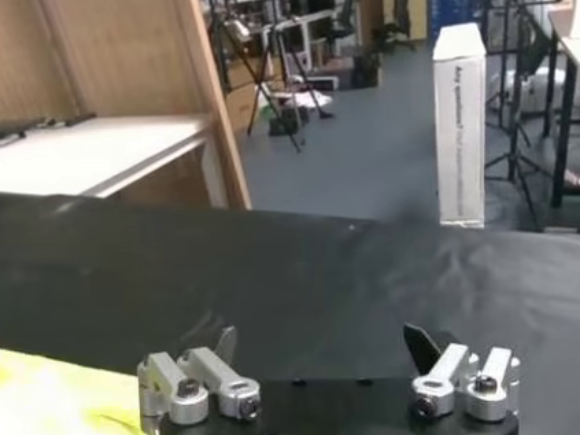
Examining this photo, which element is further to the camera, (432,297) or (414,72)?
(414,72)

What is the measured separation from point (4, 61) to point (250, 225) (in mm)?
1977

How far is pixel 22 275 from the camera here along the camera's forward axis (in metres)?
0.618

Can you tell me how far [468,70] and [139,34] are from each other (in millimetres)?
1138

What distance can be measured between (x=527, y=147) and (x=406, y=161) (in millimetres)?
716

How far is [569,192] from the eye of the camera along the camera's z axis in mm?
2005

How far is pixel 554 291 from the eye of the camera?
16.11 inches

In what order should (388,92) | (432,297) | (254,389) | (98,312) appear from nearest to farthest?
(254,389) < (432,297) < (98,312) < (388,92)

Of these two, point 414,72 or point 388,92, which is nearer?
point 388,92

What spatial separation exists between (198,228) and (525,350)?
44.7 centimetres

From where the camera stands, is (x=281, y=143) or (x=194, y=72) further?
(x=281, y=143)

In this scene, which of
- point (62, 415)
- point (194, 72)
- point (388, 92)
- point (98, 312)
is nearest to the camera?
point (62, 415)

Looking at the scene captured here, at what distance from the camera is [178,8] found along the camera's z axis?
1.506 metres

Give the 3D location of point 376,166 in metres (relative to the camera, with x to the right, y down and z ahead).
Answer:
(0.566, -0.330, 2.957)

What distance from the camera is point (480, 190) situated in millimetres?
1139

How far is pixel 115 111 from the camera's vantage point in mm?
1766

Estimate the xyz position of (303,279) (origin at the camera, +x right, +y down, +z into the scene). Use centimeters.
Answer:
(1.5, 6.8, 49.5)

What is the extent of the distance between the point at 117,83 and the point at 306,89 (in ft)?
10.211

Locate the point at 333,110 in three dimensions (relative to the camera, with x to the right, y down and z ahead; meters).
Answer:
(0.422, -1.021, 4.350)

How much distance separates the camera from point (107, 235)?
2.250 feet

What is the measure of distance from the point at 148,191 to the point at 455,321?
122.4 cm

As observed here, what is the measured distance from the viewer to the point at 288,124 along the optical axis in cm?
381.2

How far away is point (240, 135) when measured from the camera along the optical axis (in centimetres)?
412.7
